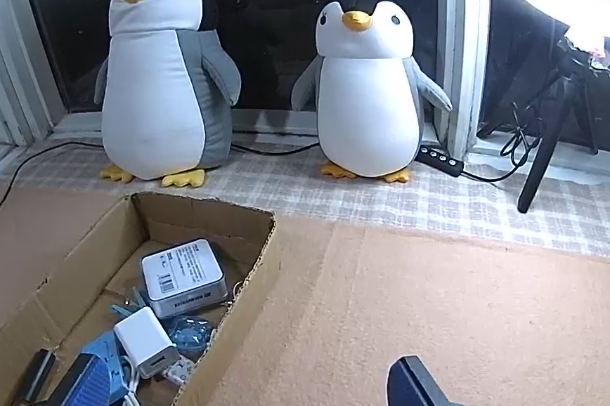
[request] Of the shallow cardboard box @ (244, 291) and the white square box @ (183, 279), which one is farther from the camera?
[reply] The white square box.
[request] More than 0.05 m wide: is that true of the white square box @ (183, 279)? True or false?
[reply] True.
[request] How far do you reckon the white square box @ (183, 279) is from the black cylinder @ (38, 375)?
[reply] Approx. 0.152 m.
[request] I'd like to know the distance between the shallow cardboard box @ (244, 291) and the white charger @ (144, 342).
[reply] Approx. 0.087 m.
